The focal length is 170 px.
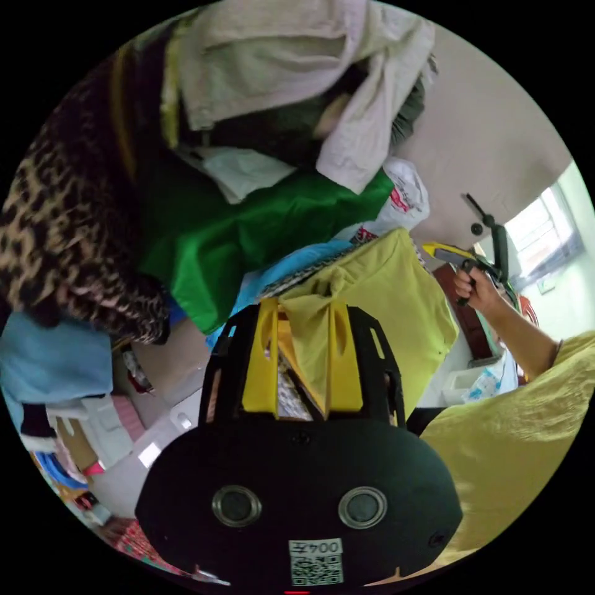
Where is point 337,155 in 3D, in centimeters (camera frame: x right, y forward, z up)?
(5.7, 20.8, 22.5)

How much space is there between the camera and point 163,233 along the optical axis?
18.6cm

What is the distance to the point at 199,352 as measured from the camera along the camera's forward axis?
0.683m

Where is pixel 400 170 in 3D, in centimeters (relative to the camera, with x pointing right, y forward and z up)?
(36.1, 46.0, 48.1)

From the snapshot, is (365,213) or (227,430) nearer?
(227,430)

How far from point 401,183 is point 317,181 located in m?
0.399

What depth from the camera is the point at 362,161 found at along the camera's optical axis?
0.684 feet

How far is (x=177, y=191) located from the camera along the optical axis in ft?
0.618

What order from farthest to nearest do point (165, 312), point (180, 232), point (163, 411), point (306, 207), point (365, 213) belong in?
point (163, 411)
point (365, 213)
point (165, 312)
point (306, 207)
point (180, 232)

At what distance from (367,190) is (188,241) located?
1.333 feet

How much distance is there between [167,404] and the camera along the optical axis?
758 millimetres

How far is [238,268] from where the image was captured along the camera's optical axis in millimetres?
292

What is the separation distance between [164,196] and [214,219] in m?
0.094

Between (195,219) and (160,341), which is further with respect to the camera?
(160,341)

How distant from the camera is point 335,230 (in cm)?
40.4

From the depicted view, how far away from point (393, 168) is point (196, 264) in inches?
27.09

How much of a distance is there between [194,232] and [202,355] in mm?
652

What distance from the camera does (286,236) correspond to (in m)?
0.309

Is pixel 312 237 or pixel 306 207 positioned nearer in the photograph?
pixel 306 207

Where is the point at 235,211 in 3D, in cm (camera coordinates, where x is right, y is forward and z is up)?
(-9.2, 21.9, 13.1)

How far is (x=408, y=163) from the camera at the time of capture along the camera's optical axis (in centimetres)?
47.4

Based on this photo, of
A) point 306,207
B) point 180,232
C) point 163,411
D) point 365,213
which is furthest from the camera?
point 163,411

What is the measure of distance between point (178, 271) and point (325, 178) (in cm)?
31.5
